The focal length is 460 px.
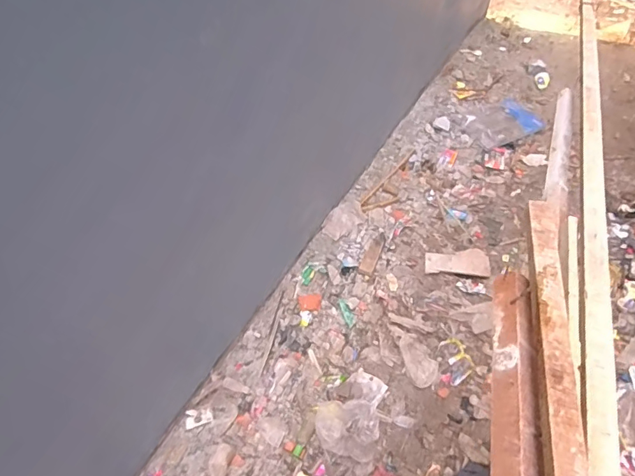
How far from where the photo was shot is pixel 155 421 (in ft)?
4.00

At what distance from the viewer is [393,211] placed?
5.703ft

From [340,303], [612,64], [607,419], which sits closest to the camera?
[607,419]

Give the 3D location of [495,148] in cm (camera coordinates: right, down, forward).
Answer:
(78.7, -39.5, 196.0)

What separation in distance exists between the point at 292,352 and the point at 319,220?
475 millimetres

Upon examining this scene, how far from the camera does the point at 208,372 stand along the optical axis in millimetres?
1371

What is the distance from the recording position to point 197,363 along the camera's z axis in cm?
129.4

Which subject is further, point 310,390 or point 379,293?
point 379,293

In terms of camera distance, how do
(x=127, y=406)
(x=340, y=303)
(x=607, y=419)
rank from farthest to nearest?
(x=340, y=303)
(x=127, y=406)
(x=607, y=419)

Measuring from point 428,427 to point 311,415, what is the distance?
13.35 inches

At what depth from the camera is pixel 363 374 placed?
1411 millimetres

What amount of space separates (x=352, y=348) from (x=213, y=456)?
48.6cm

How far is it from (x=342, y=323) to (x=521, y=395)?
3.340 feet

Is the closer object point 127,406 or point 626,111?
point 127,406

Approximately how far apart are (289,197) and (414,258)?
0.54 metres

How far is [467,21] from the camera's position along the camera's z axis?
228.5cm

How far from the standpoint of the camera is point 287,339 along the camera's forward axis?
146.8 centimetres

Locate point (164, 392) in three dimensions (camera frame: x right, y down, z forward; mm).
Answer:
(-378, 383, 1189)

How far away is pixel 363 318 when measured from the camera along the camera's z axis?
4.907ft

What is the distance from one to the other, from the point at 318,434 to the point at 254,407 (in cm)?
20.4

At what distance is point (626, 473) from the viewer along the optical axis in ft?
3.89

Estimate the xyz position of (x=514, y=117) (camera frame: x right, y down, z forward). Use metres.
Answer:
(0.927, -0.565, 2.065)

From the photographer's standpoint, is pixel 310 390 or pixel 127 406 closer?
pixel 127 406
